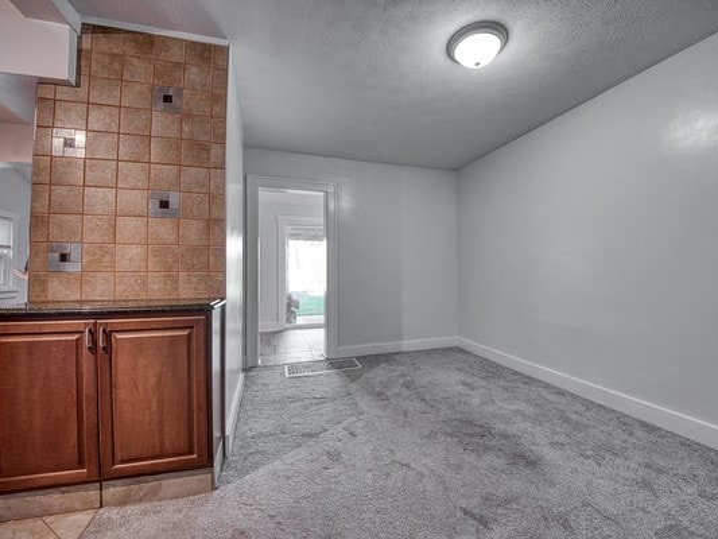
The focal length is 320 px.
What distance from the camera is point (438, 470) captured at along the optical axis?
1645 mm

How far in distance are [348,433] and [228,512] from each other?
0.82 m

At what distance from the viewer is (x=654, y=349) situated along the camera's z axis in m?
2.07

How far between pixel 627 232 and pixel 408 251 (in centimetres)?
226

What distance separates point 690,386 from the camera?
189cm

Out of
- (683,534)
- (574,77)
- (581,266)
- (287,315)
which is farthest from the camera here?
(287,315)

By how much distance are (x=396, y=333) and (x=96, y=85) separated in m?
3.45

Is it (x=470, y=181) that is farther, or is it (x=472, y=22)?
(x=470, y=181)

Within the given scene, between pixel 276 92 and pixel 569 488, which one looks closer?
pixel 569 488

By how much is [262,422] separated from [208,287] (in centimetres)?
105

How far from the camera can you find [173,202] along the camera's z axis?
6.06ft

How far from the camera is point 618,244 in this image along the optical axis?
7.48 feet

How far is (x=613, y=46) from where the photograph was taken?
187cm

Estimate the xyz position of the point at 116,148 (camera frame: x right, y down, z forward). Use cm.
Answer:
(-133, -66, 180)

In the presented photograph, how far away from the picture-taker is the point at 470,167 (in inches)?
157

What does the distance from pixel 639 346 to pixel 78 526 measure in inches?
130

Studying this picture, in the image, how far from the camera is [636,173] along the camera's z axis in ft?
7.08

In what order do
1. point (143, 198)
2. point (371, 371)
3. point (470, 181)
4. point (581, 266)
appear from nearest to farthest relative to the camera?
1. point (143, 198)
2. point (581, 266)
3. point (371, 371)
4. point (470, 181)

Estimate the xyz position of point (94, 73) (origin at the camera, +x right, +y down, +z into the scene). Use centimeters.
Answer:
(-144, -107, 179)

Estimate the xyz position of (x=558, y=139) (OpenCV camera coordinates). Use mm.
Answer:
(1802, -1171, 2767)

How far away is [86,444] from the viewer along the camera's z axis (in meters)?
1.46

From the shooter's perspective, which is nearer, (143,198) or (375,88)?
(143,198)

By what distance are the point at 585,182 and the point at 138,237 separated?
10.6 ft
